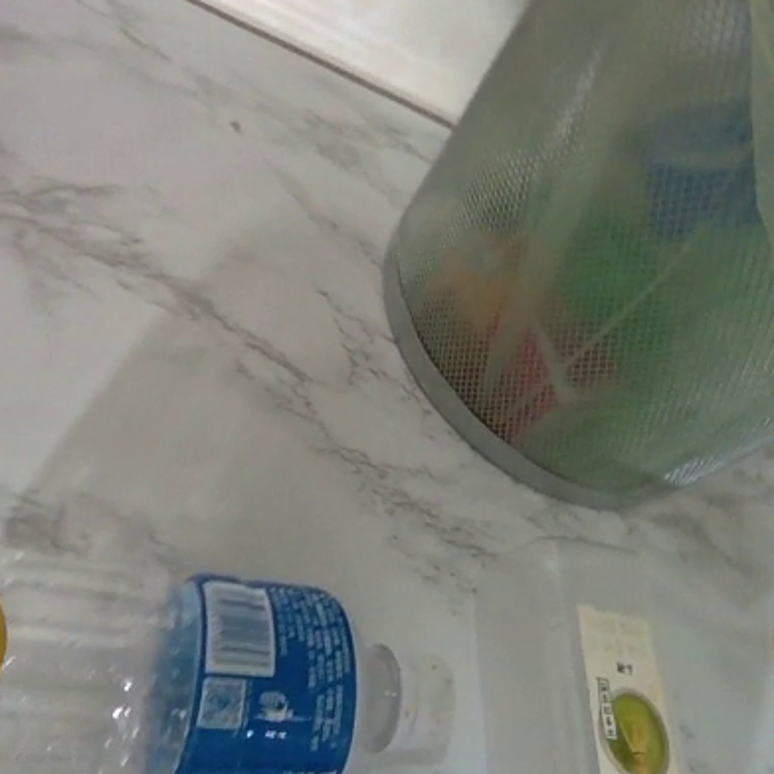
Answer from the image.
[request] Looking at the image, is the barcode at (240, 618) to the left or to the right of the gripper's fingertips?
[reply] Left.
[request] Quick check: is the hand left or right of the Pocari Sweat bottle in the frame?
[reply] Right.
